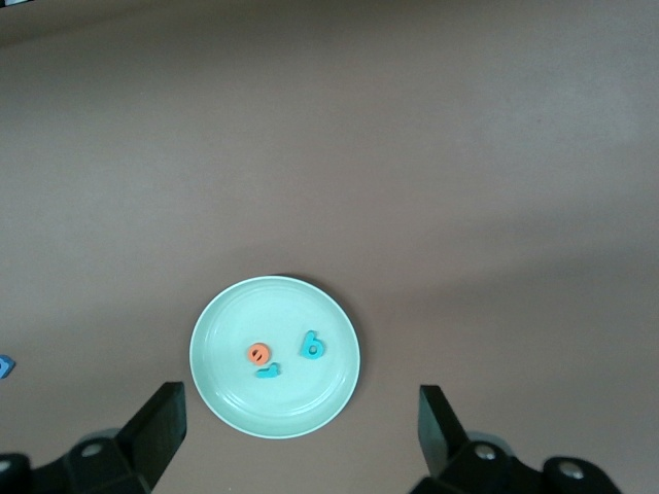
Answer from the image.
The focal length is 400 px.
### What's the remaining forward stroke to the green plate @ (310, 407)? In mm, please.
About 308 millimeters.

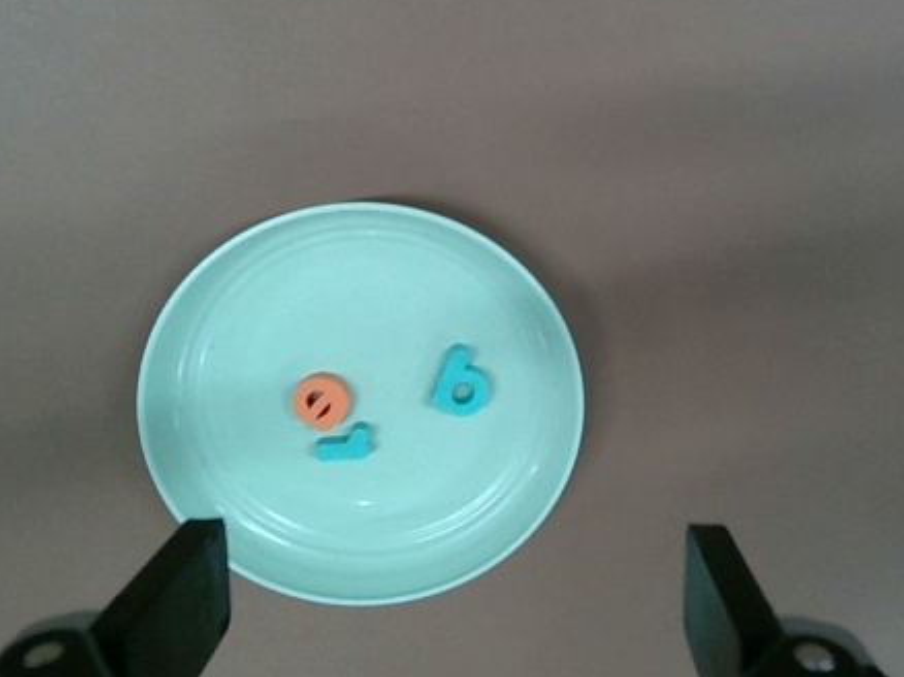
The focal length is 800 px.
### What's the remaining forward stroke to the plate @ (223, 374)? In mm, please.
About 206 millimeters.

